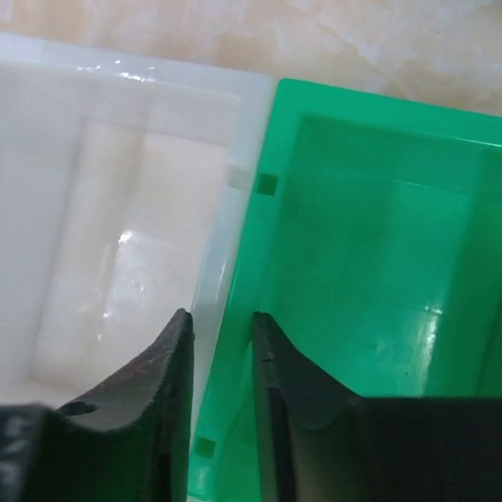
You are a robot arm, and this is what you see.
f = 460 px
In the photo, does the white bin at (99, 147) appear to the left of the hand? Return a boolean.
True
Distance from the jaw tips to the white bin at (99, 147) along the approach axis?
Approximately 11.9 centimeters.
